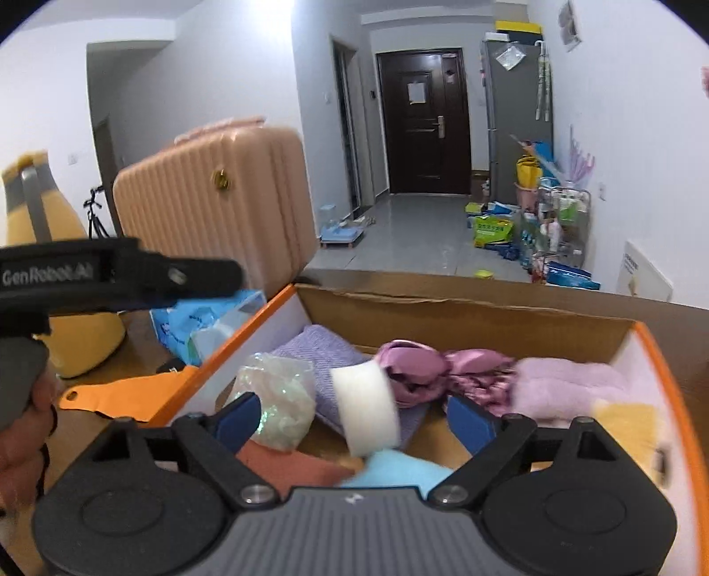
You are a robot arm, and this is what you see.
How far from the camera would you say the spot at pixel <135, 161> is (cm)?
285.5 cm, roughly.
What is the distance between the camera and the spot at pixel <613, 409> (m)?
It's about 0.154 m away.
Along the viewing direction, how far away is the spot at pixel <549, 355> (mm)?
That's 247 mm.
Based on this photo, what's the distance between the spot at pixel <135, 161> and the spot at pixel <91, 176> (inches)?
I get 53.6 in.
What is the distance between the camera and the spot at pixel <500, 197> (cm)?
That's 246.3 cm.
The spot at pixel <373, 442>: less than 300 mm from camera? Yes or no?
yes
